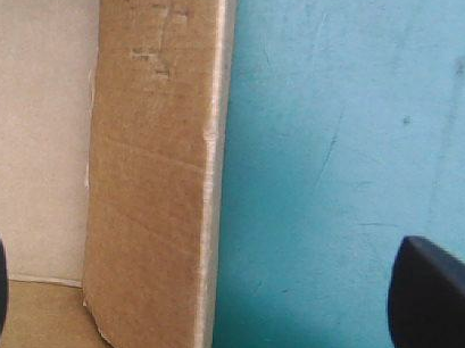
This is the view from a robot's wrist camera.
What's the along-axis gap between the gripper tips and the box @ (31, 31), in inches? 7.7
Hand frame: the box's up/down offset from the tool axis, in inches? up 0.5
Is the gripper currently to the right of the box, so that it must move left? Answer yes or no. yes
